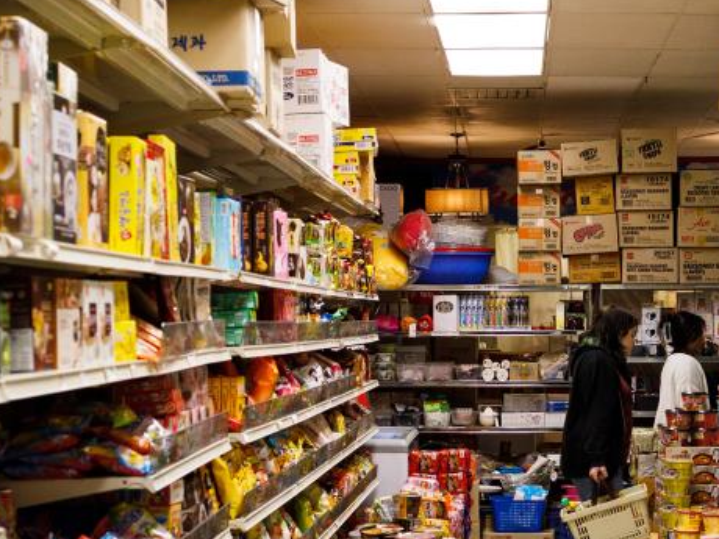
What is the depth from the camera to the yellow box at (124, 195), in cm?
306.4
